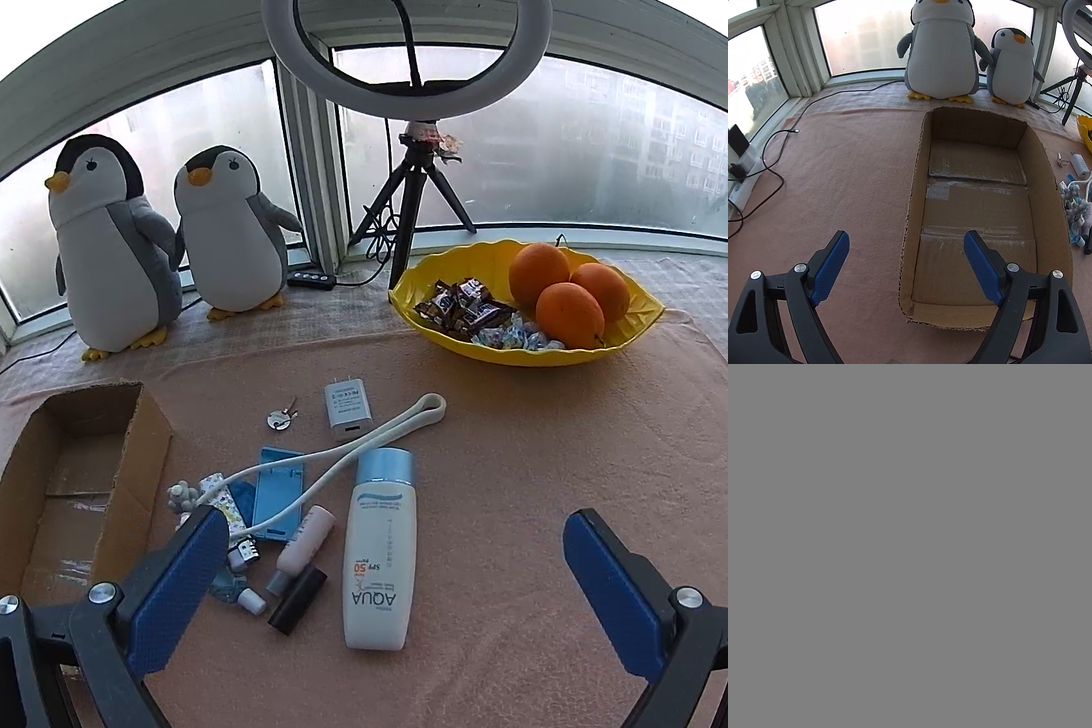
The depth of the spot at (x=244, y=132) is 45 cm.
From the lens, the pink cloth at pixel (x=522, y=463) is about 29 cm away.
Measured from the camera, the spot at (x=262, y=493) is 28 cm away.
